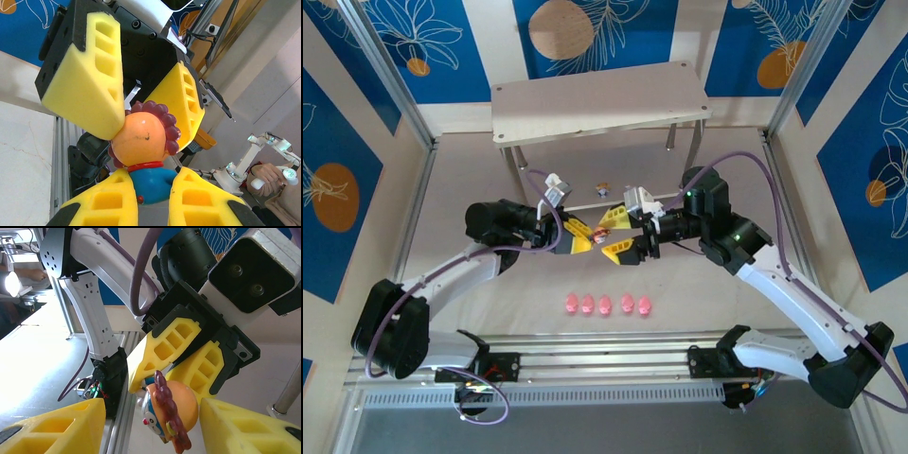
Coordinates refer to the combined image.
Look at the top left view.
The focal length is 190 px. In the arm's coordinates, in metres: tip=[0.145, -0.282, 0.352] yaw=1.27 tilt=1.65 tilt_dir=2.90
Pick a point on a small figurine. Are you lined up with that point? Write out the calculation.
Small figurine: at (141, 139)
Spot straight below the gripper: (153, 181)
Gap right in the picture: about -0.019 m
Gap up in the picture: about -0.006 m (as if seen from straight overhead; perspective puts the point's pixel above the landing spot)
Picture right, in the arm's axes = (cos(yaw), sin(yaw)) = (cos(1.27), sin(1.27)) = (0.296, 0.955)
Picture up, in the arm's axes = (-sin(yaw), cos(yaw)) = (-0.955, 0.296)
Move = gap right * picture right + gap up * picture up = -0.019 * (0.296, 0.955) + (-0.006) * (-0.955, 0.296) = (0.000, -0.020) m
New position = tip + move = (0.145, -0.282) + (0.000, -0.020) = (0.145, -0.302) m
Length of the move = sqrt(0.000^2 + (-0.020)^2) = 0.02000 m
Lined up (within 0.02 m)? 0.02000 >= 0.02, so no
